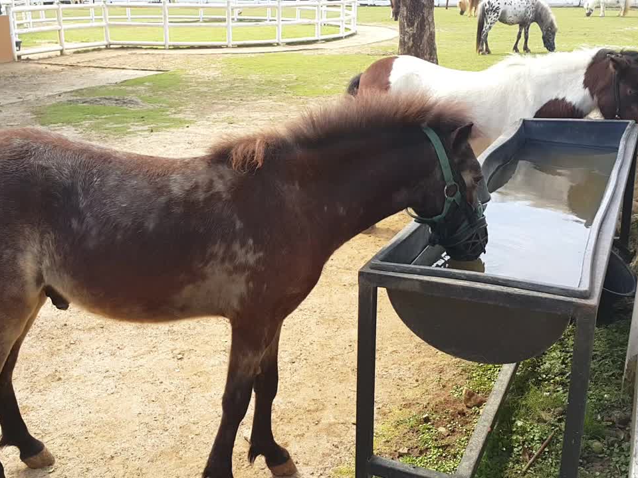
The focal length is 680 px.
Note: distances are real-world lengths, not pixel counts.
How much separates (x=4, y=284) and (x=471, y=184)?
6.06 feet

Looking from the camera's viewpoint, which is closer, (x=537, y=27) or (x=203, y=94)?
(x=203, y=94)

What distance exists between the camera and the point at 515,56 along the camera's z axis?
6.11m

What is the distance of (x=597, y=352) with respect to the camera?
4.16 meters

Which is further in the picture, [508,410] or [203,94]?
[203,94]

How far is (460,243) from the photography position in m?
2.72

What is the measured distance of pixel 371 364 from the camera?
2.51m

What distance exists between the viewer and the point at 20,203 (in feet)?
8.32

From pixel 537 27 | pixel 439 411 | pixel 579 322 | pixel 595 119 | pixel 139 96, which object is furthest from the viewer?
pixel 537 27

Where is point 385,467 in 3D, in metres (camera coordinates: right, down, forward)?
(0.25, 0.87, 2.59)

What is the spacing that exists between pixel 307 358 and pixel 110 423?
1198 mm

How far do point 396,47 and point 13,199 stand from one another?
1759 cm

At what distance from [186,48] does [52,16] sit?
10.6 metres

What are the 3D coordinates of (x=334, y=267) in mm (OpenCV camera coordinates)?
(120, 225, 5329)

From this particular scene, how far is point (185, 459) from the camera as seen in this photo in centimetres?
306

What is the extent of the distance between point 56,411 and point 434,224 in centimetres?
210

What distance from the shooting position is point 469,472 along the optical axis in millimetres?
2720

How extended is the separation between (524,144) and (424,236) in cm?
234

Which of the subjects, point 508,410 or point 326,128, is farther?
point 508,410

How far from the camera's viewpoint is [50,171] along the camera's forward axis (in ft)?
8.49

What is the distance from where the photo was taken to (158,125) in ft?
30.7

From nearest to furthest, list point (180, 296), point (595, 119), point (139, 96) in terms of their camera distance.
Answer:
1. point (180, 296)
2. point (595, 119)
3. point (139, 96)

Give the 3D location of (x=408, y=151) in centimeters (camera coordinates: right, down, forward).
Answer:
(35, -34, 268)
